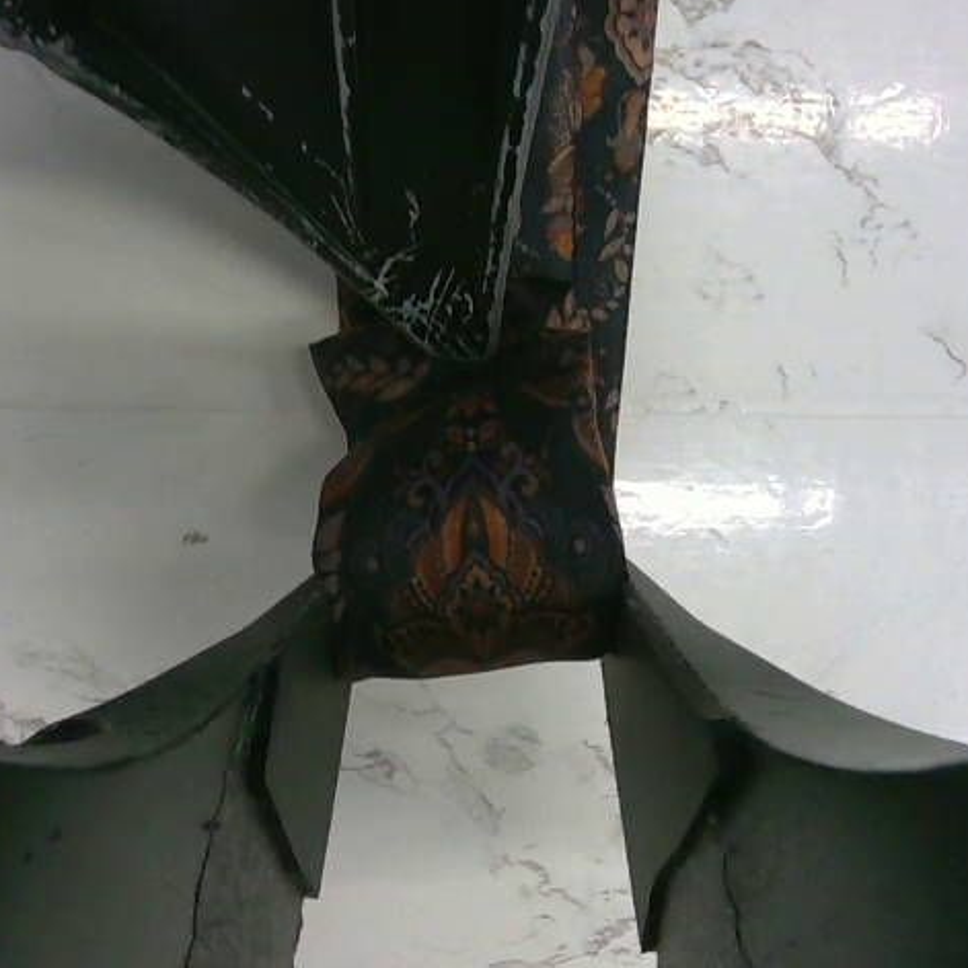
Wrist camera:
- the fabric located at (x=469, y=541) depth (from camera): 4.9in
